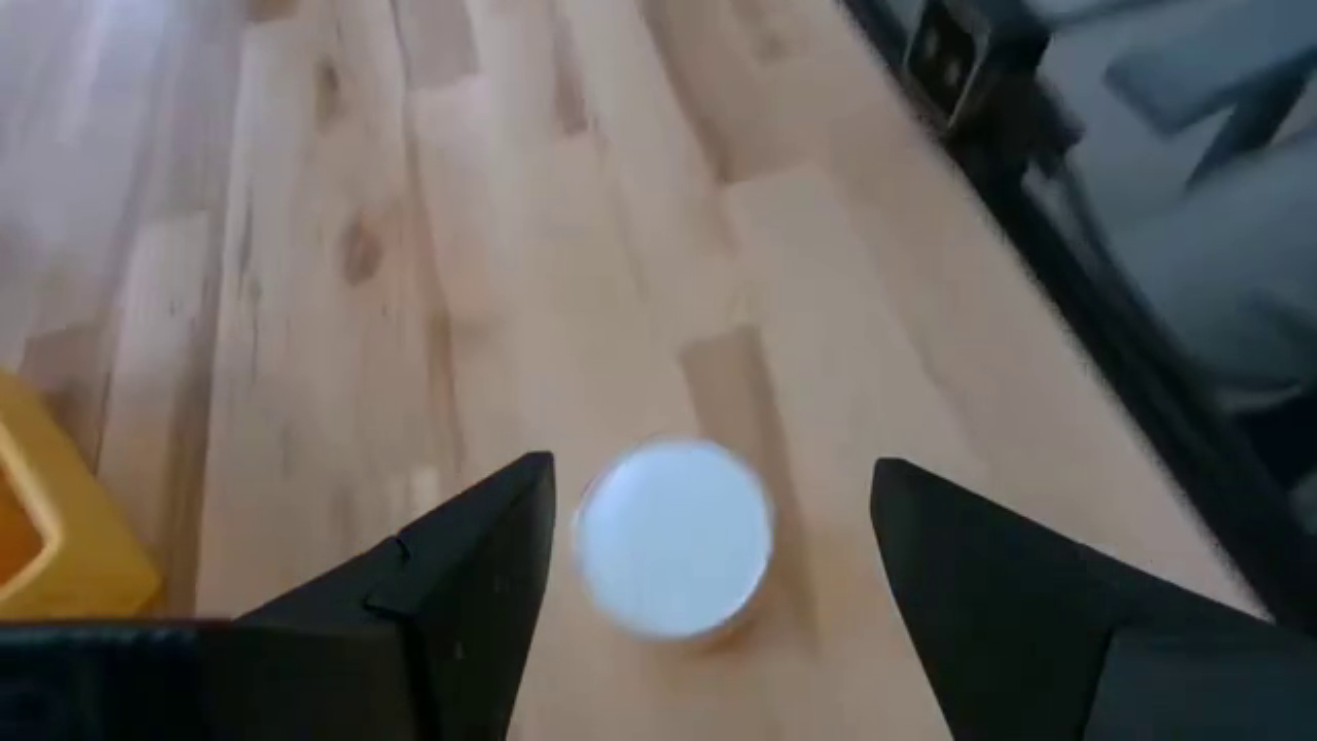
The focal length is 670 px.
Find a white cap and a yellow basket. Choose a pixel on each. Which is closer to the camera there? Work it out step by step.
White cap: pixel (673, 515), depth: about 14.9 cm
Yellow basket: pixel (75, 565), depth: about 18.3 cm
Comparison: 14.9 < 18.3
Answer: white cap
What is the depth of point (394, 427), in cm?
24.7
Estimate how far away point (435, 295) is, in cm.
27.5
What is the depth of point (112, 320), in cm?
29.1
